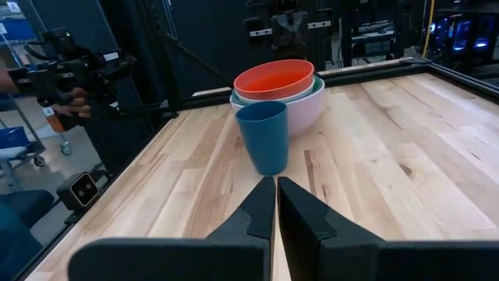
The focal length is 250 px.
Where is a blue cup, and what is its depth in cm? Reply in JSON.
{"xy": [260, 139], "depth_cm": 36.2}
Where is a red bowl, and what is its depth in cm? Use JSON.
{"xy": [277, 79], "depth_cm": 53.1}
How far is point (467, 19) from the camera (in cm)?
302.2
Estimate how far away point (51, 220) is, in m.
2.06
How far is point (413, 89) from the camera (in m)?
0.60
